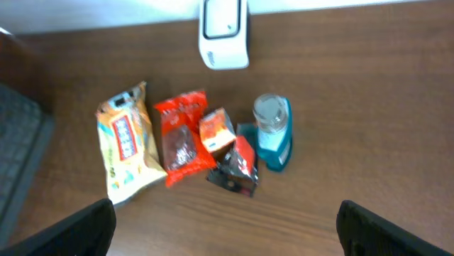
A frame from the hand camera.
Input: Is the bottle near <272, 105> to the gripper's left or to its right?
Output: right
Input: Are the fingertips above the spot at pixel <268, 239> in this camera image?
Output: yes
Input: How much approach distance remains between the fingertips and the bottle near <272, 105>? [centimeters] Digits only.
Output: 14
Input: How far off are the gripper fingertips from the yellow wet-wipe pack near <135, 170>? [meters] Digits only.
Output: 0.37
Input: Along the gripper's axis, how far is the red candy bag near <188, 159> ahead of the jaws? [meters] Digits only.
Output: 0.25
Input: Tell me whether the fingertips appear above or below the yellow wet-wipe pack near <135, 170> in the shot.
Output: below
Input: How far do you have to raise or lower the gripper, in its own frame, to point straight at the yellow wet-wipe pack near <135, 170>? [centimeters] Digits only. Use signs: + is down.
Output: 17
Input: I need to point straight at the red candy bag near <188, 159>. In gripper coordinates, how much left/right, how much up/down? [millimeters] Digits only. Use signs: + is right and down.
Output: (-62, 135)
